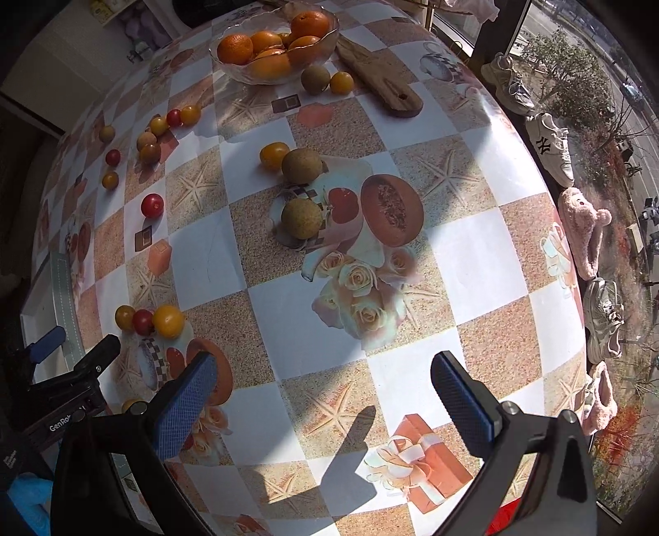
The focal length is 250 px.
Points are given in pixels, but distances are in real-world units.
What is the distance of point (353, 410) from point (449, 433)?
0.074 metres

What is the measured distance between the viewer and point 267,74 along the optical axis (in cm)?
16.0

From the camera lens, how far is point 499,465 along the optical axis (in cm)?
4.0

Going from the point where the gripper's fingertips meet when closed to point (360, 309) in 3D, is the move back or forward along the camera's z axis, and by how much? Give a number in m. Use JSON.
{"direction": "forward", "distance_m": 0.030}

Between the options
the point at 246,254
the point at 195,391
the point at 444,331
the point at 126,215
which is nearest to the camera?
the point at 195,391

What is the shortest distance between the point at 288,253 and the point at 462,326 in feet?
0.415

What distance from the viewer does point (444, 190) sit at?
15.7cm

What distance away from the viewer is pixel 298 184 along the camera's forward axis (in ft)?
0.540

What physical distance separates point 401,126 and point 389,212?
7.8cm

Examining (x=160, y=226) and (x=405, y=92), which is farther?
(x=160, y=226)

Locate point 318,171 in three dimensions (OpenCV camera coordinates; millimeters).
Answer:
(-3, -73, 157)

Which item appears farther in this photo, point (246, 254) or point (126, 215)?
point (126, 215)

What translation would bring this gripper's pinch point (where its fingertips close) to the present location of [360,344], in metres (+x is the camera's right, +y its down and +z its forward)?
(0.022, 0.004, 0.028)

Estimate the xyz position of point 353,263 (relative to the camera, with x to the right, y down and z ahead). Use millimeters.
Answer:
(19, -12, 162)

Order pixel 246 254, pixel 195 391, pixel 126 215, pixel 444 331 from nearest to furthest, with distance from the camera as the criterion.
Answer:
pixel 195 391 → pixel 444 331 → pixel 246 254 → pixel 126 215

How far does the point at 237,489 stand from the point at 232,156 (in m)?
0.287

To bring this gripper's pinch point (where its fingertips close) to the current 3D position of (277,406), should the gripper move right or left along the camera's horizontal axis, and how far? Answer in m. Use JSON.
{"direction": "left", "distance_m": 0.033}

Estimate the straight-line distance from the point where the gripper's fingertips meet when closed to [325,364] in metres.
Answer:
0.034

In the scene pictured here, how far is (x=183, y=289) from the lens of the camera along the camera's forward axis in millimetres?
178

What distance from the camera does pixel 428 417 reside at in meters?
0.145

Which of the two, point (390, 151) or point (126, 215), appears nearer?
point (390, 151)

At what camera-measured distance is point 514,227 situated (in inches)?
5.62

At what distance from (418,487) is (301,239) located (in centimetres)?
21.0

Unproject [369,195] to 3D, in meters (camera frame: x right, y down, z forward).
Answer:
(0.031, -0.059, 0.165)

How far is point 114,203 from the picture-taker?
0.203 metres

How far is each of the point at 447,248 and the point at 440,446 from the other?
0.142m

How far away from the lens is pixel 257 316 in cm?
16.8
